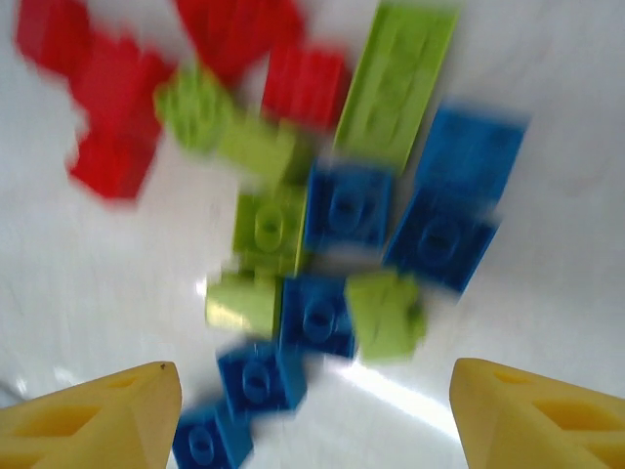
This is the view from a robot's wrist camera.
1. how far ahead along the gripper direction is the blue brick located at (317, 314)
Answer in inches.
2.4 in
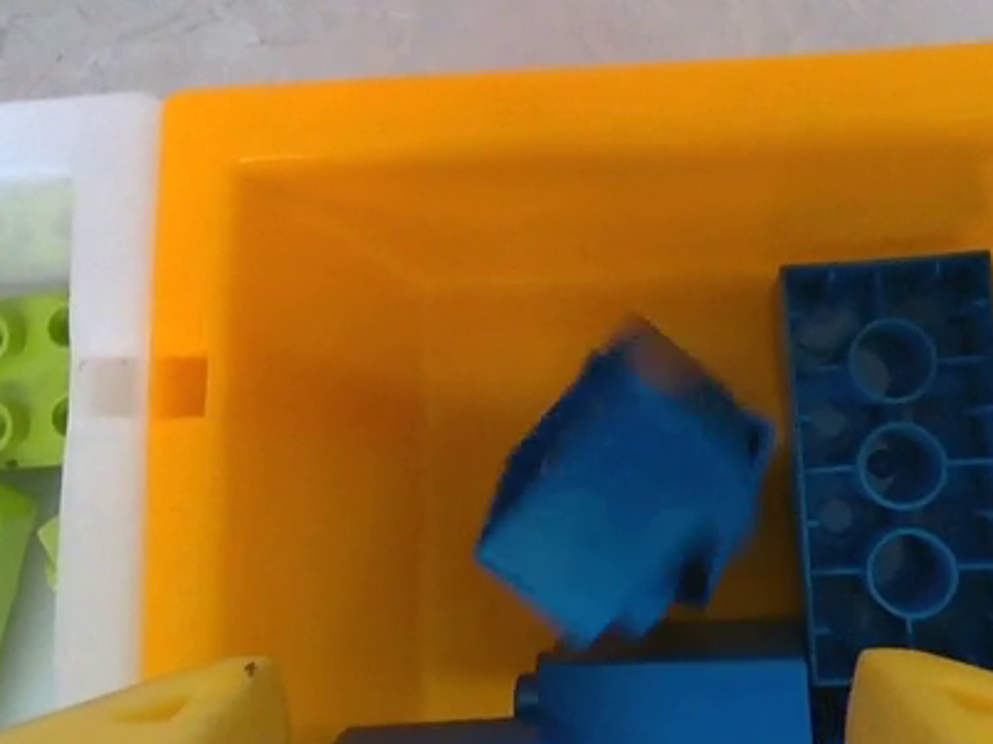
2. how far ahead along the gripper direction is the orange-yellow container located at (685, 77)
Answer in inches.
1.6 in
